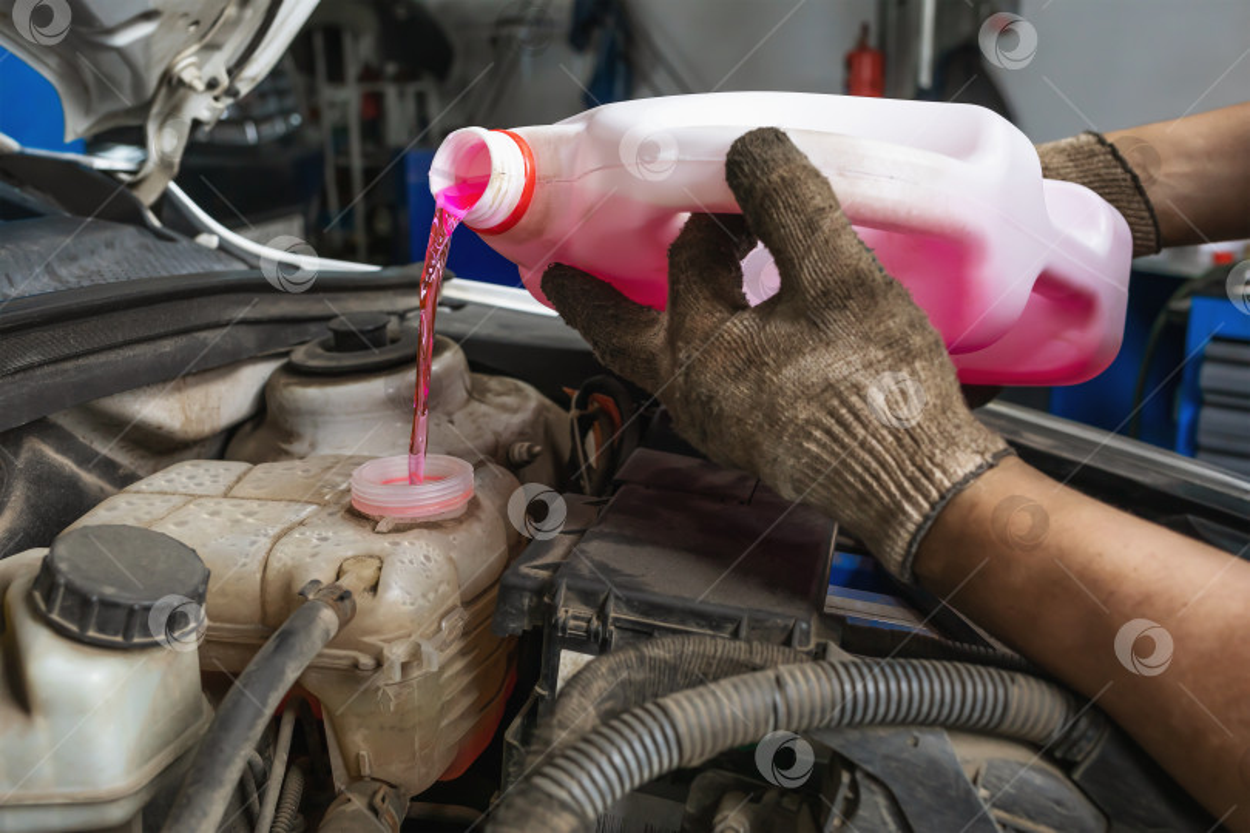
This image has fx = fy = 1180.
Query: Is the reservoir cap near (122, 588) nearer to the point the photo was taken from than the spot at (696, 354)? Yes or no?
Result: Yes
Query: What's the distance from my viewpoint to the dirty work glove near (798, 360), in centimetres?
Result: 46.6 centimetres.
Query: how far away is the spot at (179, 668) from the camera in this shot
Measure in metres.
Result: Maybe 0.440 metres.
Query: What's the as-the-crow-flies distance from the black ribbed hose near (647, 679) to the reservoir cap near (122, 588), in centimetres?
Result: About 19.2 centimetres.
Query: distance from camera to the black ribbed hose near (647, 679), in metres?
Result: 0.439 metres, roughly.
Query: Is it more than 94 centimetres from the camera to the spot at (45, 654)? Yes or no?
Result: No
